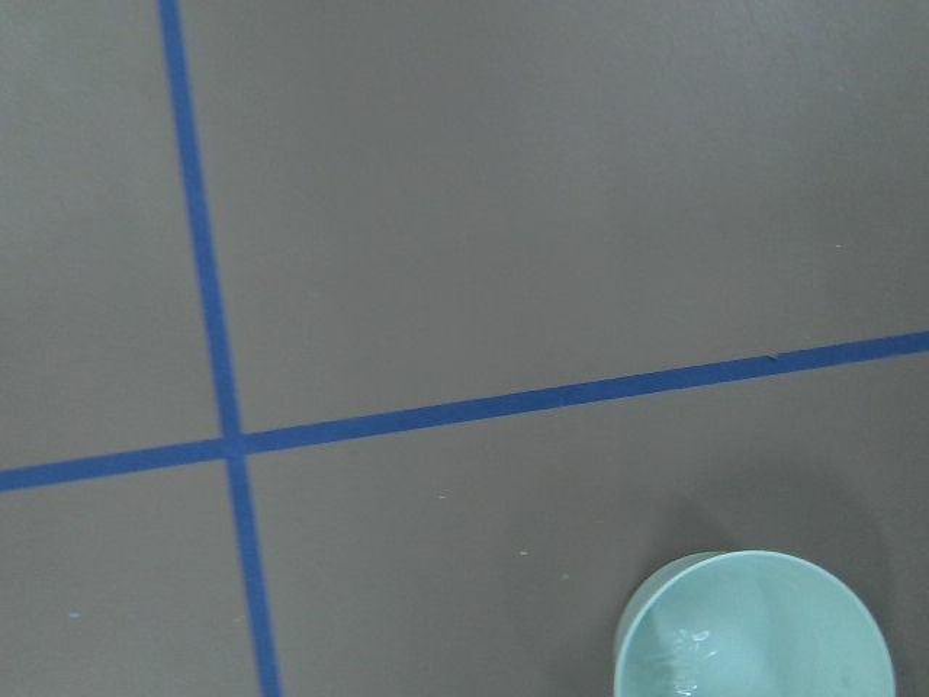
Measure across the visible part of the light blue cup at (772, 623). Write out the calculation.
Real size ~ 11.0 cm
Endpoints: (620, 623), (876, 623)
Apparent size = 876 - 620 = 256 px
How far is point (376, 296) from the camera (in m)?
0.330
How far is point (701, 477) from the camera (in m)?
0.334
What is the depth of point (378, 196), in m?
0.332
